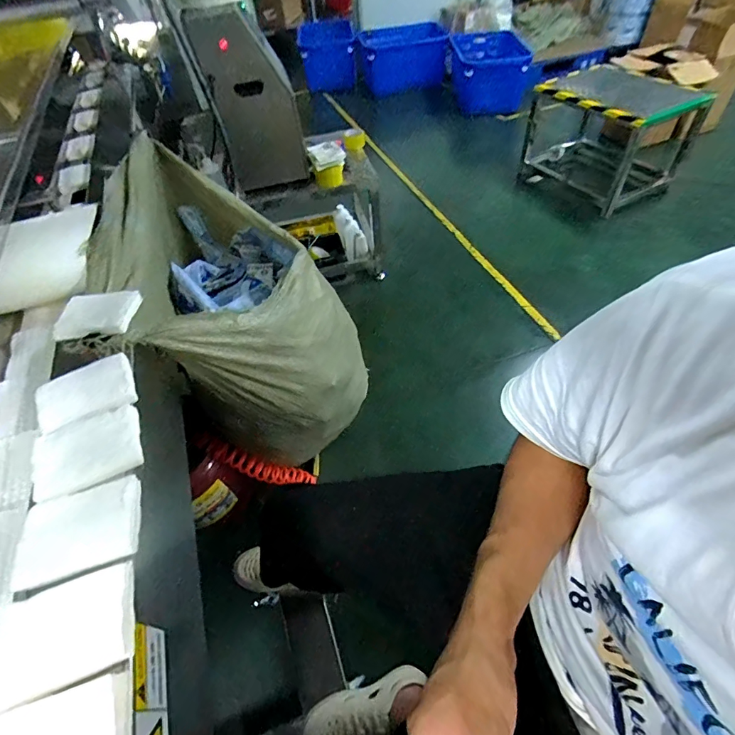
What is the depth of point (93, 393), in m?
0.464
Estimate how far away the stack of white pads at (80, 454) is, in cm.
43.3
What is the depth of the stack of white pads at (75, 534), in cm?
37.9
